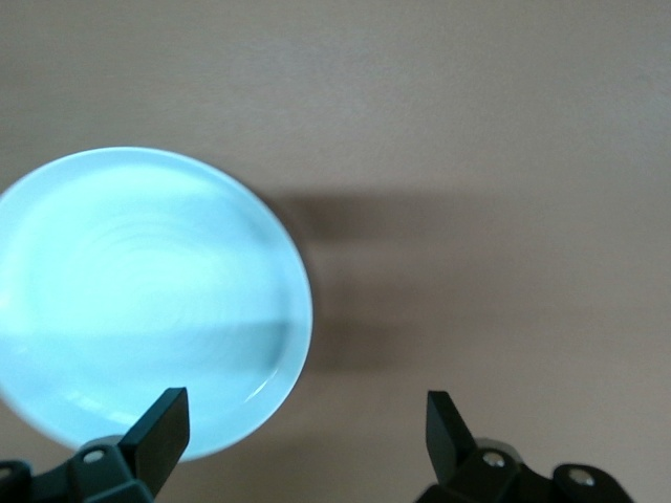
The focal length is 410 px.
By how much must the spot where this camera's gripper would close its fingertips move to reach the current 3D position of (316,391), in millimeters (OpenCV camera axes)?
(-3, 29, 97)

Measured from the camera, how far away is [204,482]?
0.887ft

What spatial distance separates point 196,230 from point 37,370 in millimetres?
130

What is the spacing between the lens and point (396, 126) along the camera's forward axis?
227 mm

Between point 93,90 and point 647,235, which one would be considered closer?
point 93,90

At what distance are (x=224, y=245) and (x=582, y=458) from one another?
287 mm

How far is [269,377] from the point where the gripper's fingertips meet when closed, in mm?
94

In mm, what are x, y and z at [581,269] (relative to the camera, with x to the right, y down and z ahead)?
(153, 11, 254)

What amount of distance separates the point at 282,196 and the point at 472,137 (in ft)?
0.37

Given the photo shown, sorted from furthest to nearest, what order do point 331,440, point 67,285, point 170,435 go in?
point 331,440 > point 67,285 > point 170,435

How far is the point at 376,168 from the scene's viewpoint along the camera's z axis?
23.1 centimetres

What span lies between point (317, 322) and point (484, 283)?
107 mm

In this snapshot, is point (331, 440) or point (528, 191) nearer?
point (528, 191)

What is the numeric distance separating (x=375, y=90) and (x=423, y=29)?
0.04 meters

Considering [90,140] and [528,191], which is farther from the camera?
[528,191]

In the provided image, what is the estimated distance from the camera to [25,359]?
0.778 feet

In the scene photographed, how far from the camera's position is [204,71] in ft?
0.70

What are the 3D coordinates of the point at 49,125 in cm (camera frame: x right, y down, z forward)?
(-15.5, -6.9, 21.5)

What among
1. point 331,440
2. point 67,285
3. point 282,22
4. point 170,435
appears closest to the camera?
point 170,435

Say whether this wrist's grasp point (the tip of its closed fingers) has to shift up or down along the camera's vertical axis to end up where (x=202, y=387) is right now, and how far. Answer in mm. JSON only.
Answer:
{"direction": "down", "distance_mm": 24}

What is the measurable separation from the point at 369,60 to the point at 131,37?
4.91 inches

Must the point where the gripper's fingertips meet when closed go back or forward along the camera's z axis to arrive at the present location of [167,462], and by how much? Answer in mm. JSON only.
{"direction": "back", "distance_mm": 33}

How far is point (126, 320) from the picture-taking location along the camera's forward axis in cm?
24.0

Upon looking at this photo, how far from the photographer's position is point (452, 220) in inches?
9.49

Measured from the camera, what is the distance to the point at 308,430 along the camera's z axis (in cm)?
26.6

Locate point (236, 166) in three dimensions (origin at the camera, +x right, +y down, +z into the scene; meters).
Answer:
(-0.057, -0.049, 0.226)

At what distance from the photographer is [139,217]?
0.23m
